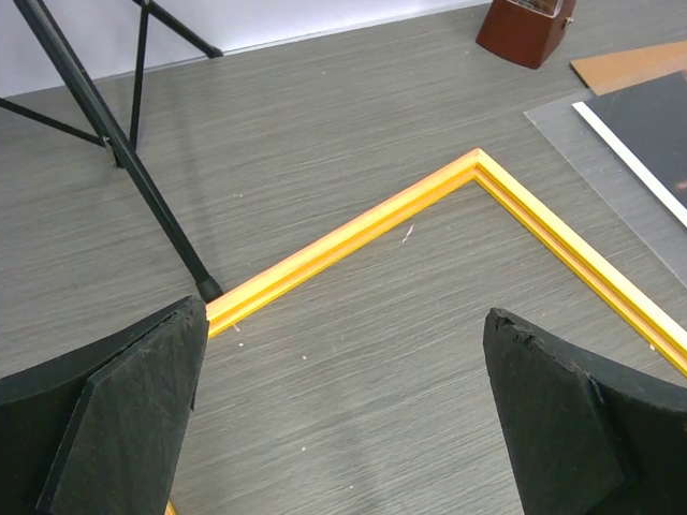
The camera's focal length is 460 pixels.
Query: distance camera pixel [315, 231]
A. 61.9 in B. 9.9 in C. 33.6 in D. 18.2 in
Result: D. 18.2 in
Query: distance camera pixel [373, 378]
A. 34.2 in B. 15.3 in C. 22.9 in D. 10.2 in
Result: B. 15.3 in
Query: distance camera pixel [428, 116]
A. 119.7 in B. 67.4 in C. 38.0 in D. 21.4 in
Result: D. 21.4 in
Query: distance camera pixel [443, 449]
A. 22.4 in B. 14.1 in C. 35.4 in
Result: B. 14.1 in
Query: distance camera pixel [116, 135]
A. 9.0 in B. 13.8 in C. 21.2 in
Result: B. 13.8 in
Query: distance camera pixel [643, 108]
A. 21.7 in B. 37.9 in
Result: A. 21.7 in
